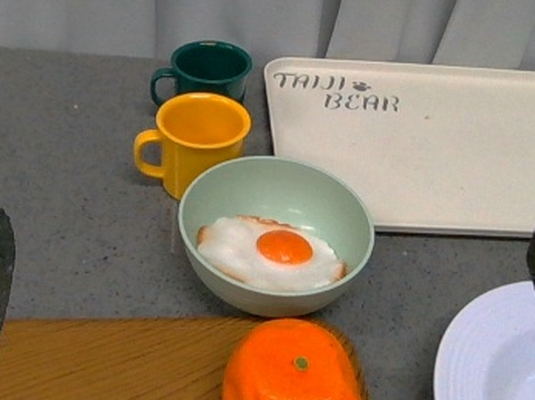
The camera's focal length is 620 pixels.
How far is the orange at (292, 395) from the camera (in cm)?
31.9
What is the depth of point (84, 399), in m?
0.35
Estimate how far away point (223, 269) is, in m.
0.42
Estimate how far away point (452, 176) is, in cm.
56.7
